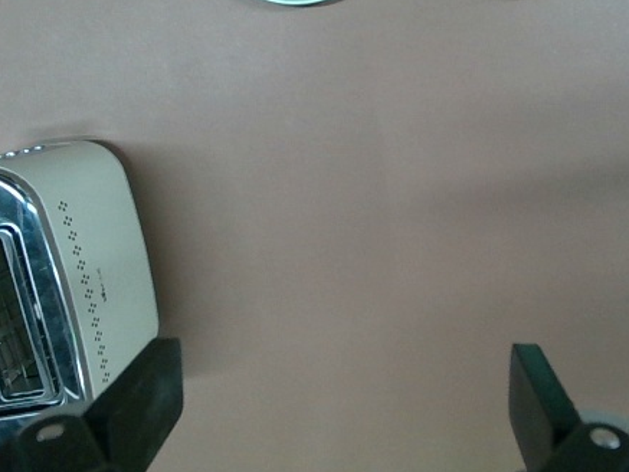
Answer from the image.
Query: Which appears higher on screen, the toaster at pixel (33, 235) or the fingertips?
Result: the toaster at pixel (33, 235)
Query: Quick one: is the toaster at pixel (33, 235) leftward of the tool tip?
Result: yes
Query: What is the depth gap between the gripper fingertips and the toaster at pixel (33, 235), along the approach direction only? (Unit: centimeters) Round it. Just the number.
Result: 27
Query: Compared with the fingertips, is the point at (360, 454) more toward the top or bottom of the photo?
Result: bottom
